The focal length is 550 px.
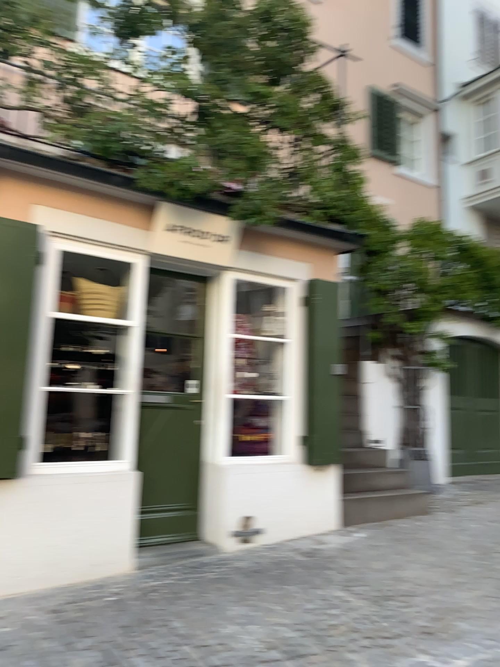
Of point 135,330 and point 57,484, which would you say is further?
point 135,330

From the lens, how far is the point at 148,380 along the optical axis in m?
4.57

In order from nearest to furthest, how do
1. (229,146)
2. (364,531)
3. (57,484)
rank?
(57,484) → (229,146) → (364,531)

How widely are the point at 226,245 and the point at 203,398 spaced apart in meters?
1.32

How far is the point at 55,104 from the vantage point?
397 cm

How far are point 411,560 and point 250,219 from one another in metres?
2.95

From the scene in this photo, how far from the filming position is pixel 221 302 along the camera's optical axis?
187 inches

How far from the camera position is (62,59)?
401 cm

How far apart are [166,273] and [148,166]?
3.43ft

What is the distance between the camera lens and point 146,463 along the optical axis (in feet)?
14.8

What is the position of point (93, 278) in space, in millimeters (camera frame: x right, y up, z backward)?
(-1177, 360, -4207)

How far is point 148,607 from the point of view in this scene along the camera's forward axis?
10.9 ft

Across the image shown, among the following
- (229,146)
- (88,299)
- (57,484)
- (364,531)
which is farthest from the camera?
(364,531)

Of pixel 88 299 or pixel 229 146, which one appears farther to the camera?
pixel 229 146

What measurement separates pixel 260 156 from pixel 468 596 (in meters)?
3.50

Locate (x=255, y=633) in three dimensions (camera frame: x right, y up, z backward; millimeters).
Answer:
(35, -1691, -3059)

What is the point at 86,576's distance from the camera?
12.3 feet

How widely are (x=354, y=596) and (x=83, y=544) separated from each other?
184 cm

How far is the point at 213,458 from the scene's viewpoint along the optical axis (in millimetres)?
4539

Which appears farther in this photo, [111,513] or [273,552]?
[273,552]

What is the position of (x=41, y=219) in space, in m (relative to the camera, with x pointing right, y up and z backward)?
(-1.46, 0.75, -3.90)

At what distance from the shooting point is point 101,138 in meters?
3.85

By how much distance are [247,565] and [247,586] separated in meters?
0.37
